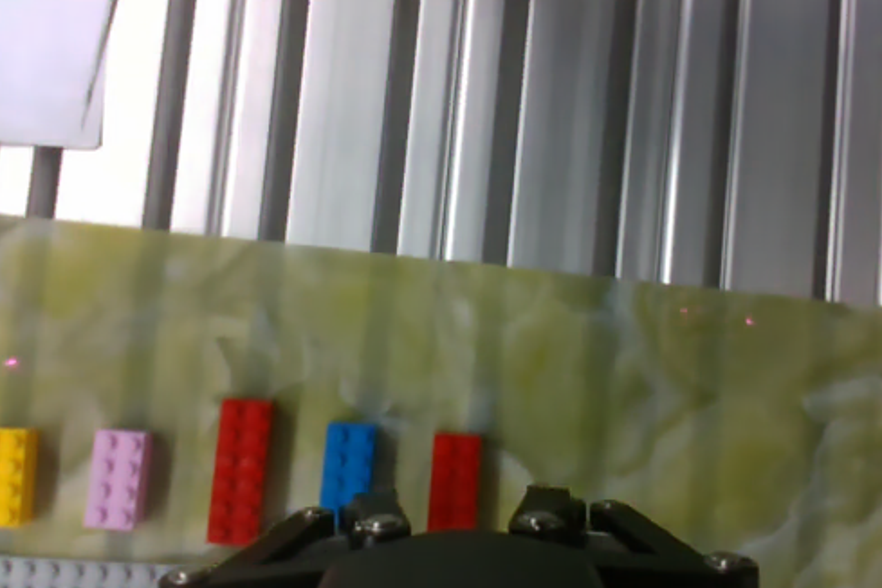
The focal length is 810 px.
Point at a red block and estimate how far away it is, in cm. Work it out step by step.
Pixel: (244, 426)
Endpoints: (231, 543), (248, 400)
Size in the image = sqrt((248 - 231)^2 + (543 - 400)^2) = 144 px
Real size ≈ 4.6 cm
Distance = focal length * real size / size in the image = 810 * 4.6 / 144 = 25.9 cm
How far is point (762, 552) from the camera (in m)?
0.282
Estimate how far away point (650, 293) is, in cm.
28.6
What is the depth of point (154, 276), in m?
0.278
